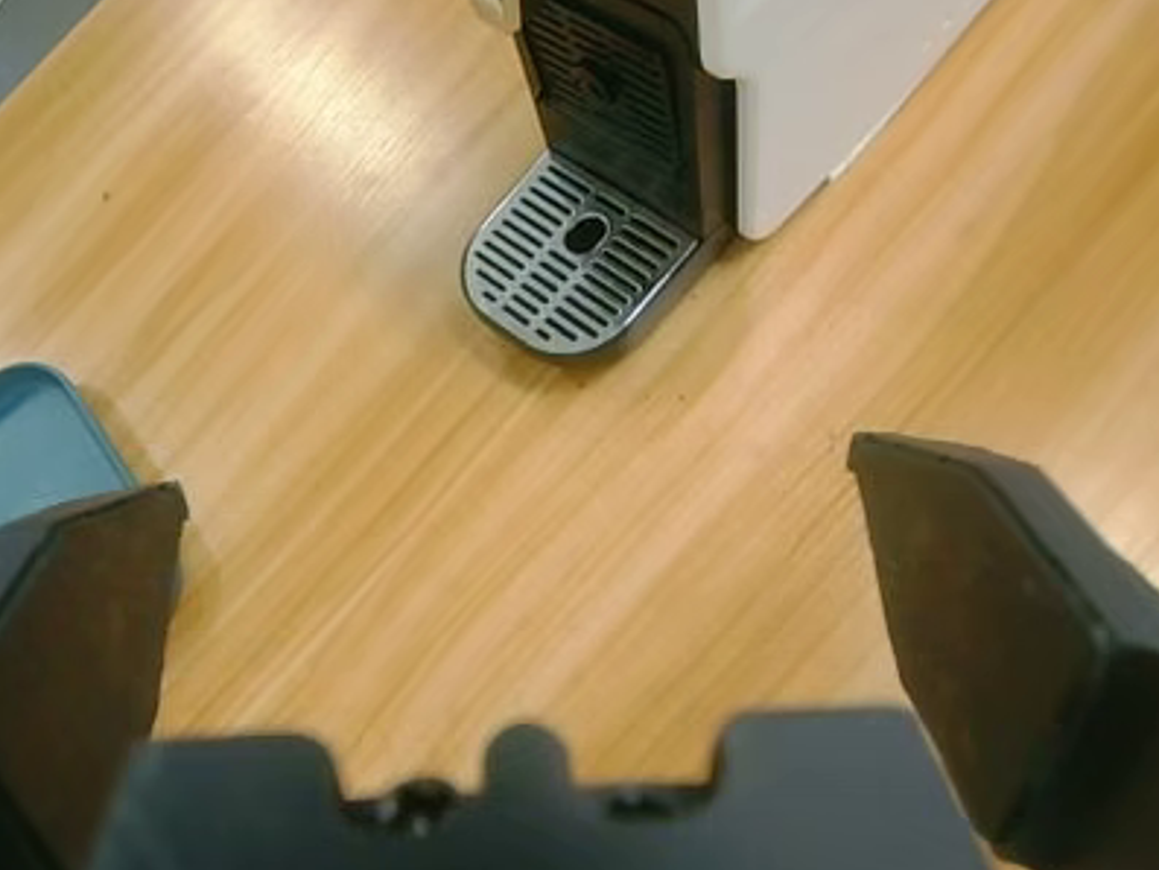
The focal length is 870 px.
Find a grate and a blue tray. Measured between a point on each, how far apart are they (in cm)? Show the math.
Grate: pixel (564, 270), depth ≈ 35.3 cm
Blue tray: pixel (18, 448), depth ≈ 42.4 cm
Gap in the image plane ≈ 27.1 cm
Depth gap = 42.4 - 35.3 = 7.1 cm
Distance = sqrt(gap in the image plane^2 + depth gap^2) = sqrt(27.1^2 + 7.1^2) = 28.0 cm
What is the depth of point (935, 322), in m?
0.336
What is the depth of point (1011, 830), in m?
0.085
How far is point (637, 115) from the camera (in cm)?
30.1
